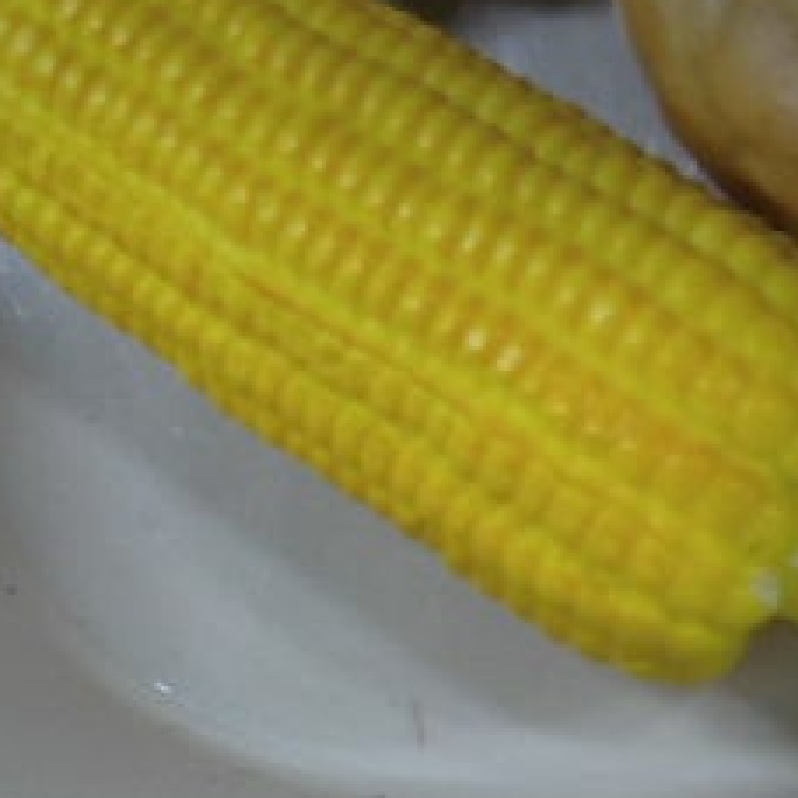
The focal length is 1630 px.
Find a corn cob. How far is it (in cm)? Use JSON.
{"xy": [565, 362], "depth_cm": 17.0}
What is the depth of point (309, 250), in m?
0.18
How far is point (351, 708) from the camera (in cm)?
22.2
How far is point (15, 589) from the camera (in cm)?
23.1
